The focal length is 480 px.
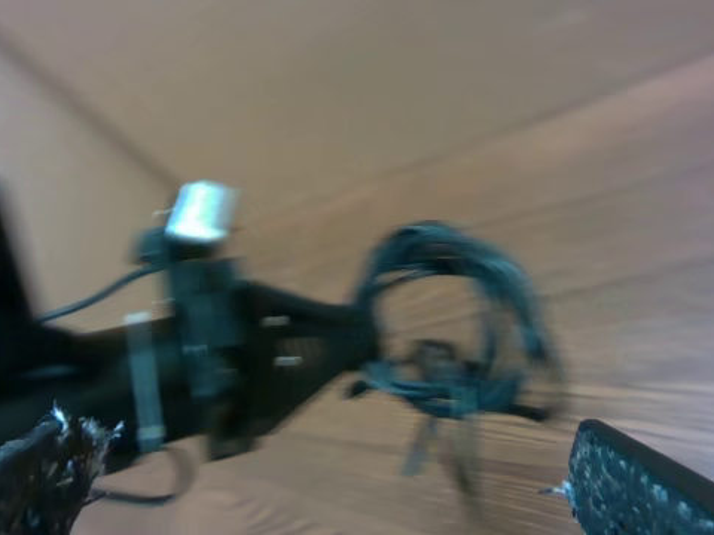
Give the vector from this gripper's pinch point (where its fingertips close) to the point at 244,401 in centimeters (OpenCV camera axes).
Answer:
(-4.4, 2.3, 11.0)

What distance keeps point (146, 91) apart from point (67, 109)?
243 mm

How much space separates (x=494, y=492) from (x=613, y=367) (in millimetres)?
143

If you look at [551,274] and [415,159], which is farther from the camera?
[415,159]

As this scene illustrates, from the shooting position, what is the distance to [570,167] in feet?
1.855

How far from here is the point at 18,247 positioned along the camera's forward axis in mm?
161

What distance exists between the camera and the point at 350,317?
250 mm

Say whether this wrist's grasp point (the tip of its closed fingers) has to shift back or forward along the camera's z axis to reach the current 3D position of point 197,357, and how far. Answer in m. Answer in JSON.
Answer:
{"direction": "forward", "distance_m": 0.104}

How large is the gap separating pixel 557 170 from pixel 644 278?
0.632 feet

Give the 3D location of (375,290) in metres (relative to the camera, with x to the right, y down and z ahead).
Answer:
(0.010, 0.013, 0.275)

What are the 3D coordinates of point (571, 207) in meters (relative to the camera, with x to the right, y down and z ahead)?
(0.232, -0.065, 0.530)

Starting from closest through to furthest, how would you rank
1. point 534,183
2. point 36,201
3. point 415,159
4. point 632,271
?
point 632,271 → point 534,183 → point 415,159 → point 36,201

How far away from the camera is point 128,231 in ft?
3.335

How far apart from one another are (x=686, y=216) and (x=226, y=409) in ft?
1.428

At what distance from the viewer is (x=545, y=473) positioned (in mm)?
393

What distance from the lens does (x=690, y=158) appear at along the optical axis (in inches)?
18.51

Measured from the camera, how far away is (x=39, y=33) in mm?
837

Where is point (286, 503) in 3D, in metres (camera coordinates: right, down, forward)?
(-0.082, 0.273, 0.555)

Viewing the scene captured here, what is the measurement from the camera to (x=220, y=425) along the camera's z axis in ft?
0.684

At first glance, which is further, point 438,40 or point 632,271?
point 438,40

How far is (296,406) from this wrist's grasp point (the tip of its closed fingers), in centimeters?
12.4

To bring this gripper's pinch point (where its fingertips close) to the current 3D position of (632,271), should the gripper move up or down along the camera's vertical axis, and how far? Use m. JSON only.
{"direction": "up", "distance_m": 0.031}

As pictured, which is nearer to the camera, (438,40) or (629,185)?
(629,185)

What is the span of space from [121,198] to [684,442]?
3.396 ft

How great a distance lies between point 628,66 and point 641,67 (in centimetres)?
1.4

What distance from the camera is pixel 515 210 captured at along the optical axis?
58.6 centimetres

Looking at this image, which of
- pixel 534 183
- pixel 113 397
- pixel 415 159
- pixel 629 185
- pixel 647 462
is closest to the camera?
pixel 647 462
